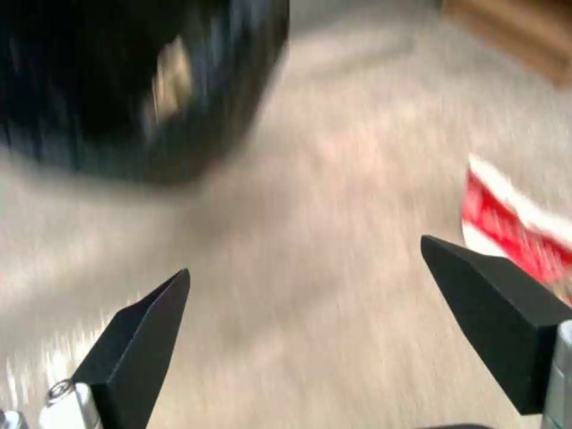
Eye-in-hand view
In the depth comparison of the cup at column 512, row 229 and point column 21, row 380, the closer one is point column 21, row 380.
The camera is separated from point column 64, row 245 by 16.8 inches.
The camera sees point column 463, row 300 at a depth of 4.0 inches.
The estimated depth of point column 389, row 294 from the camera is 15.5 inches.
Between point column 195, row 202 and point column 374, row 286, the one that comes first in depth is point column 374, row 286.
The estimated depth of point column 172, row 329 from the camera is 4.3 inches.
